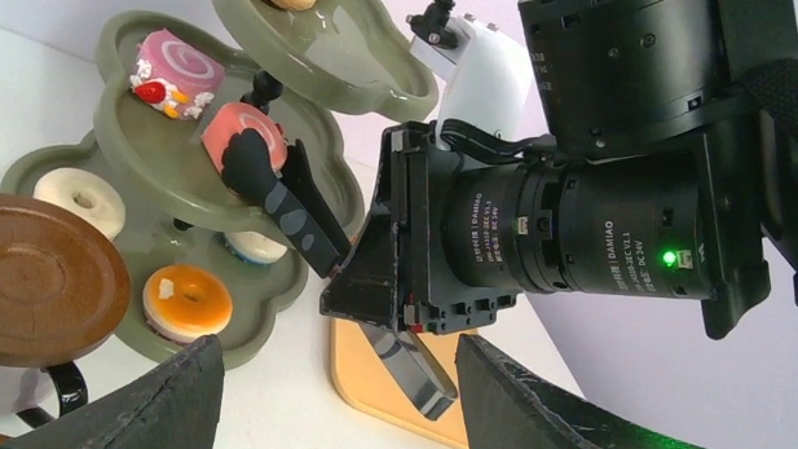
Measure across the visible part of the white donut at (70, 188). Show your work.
Actual size ≈ 6.7 cm
Edge pixels: (44, 174), (124, 218)
Size in pixels = √((124 − 44)² + (218 − 174)²) = 91 px
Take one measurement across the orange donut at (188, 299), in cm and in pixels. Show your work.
Actual size ≈ 6.6 cm
Edge pixels: (146, 315), (226, 288)
Size in pixels = √((226 − 146)² + (315 − 288)²) = 84 px
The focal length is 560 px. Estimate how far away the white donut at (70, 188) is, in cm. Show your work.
Distance = focal length × actual size ÷ size in pixels = 560 × 6.7 ÷ 91 = 41.2 cm
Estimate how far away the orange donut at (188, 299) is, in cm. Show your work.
Distance = focal length × actual size ÷ size in pixels = 560 × 6.6 ÷ 84 = 44.0 cm
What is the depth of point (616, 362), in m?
0.83
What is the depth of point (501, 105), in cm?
26.4
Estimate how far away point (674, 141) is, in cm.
17.2
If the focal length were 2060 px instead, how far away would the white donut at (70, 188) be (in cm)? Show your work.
Distance = focal length × actual size ÷ size in pixels = 2060 × 6.7 ÷ 91 = 151.7 cm
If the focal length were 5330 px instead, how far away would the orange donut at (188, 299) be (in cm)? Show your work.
Distance = focal length × actual size ÷ size in pixels = 5330 × 6.6 ÷ 84 = 418.8 cm
